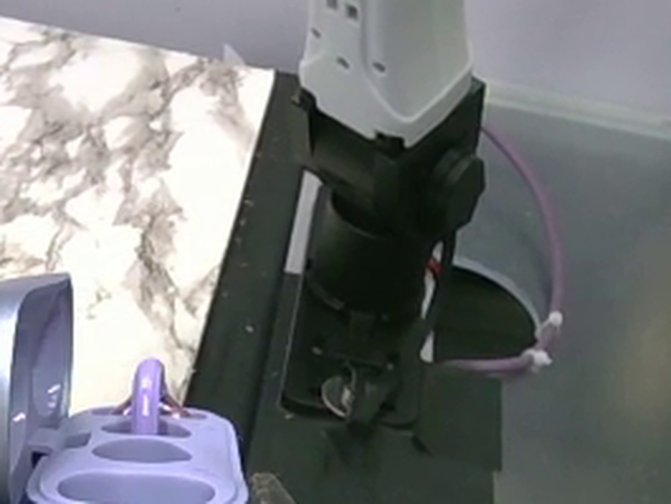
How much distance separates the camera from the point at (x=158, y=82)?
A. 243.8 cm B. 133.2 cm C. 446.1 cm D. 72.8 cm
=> D. 72.8 cm
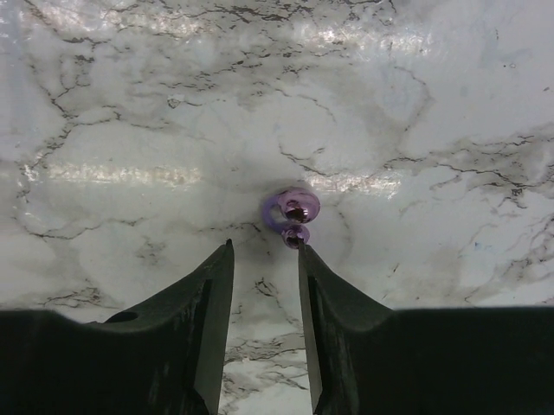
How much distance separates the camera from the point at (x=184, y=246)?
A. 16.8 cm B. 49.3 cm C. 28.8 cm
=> A. 16.8 cm
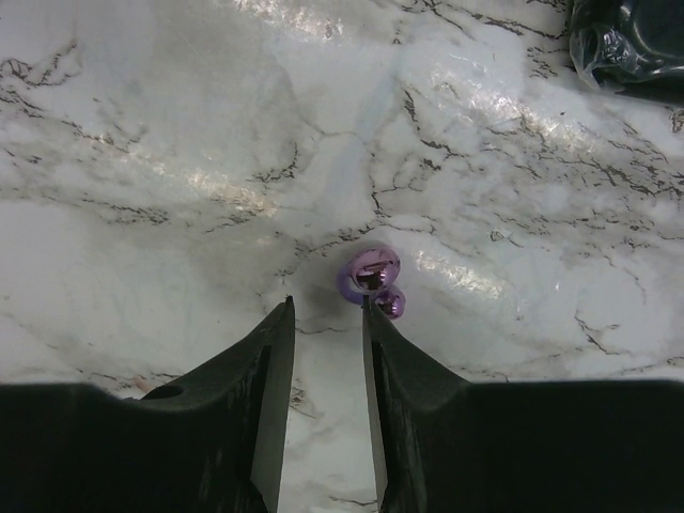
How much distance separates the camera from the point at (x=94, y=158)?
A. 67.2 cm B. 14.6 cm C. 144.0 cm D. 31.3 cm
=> B. 14.6 cm
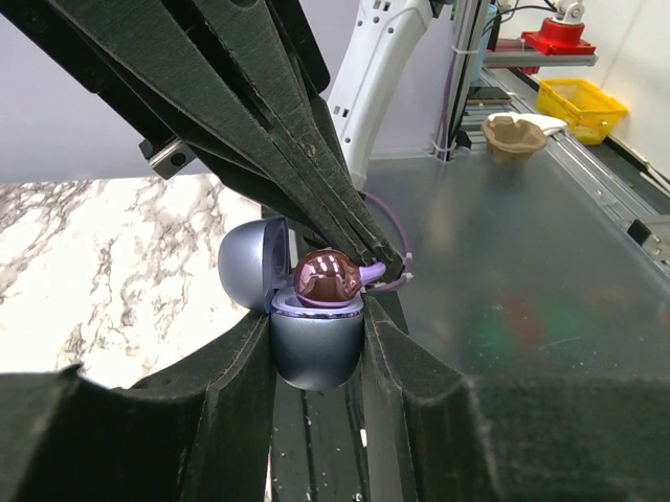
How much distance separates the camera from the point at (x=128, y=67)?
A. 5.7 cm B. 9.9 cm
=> B. 9.9 cm
